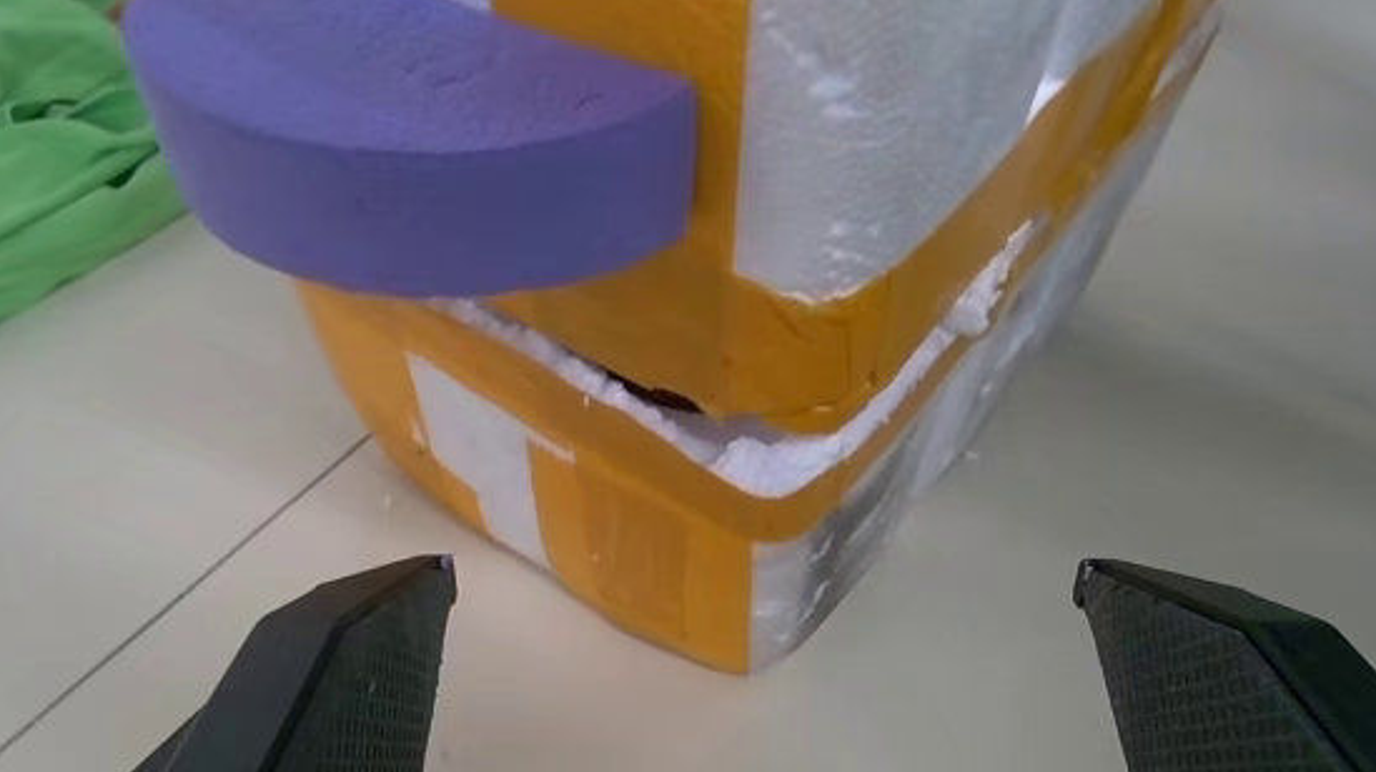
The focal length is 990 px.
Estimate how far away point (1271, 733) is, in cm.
7.1
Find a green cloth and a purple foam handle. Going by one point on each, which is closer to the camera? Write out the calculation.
Green cloth: at (21, 174), depth ≈ 38.7 cm
Purple foam handle: at (379, 136), depth ≈ 12.4 cm
Depths: 12.4 < 38.7
Closer to the camera: purple foam handle
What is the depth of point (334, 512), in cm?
31.5
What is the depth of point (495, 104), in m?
0.129
